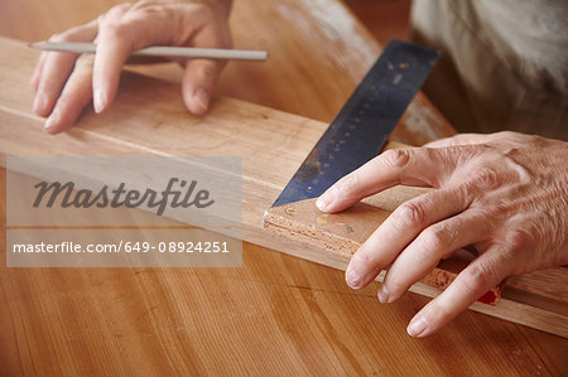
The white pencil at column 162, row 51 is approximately 0.7 centimeters in width.
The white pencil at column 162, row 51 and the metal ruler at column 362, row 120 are 14.8 centimeters apart.
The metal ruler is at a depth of 52.5 centimeters.
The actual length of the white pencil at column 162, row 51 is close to 16.4 centimeters.
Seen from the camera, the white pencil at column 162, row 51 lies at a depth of 55.1 centimeters.
